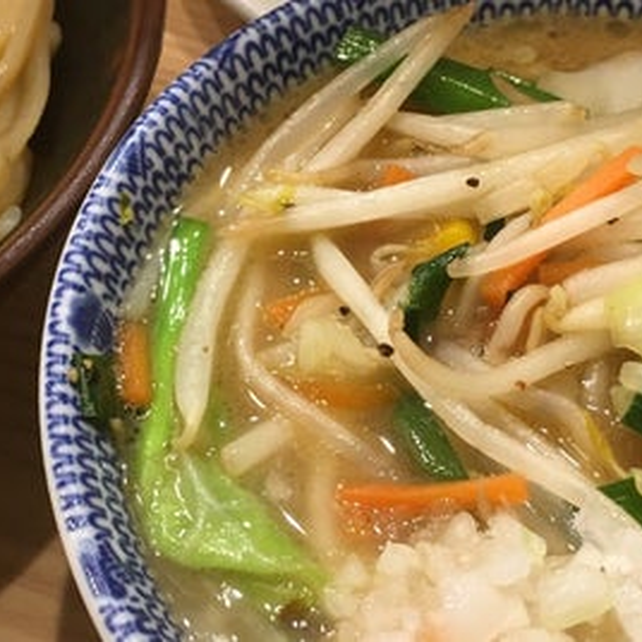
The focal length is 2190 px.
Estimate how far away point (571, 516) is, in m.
0.342
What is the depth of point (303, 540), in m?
0.347
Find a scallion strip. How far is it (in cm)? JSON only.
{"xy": [446, 80], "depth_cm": 39.5}
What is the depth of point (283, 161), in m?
0.387
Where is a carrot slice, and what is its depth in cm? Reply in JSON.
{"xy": [437, 494], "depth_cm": 34.5}
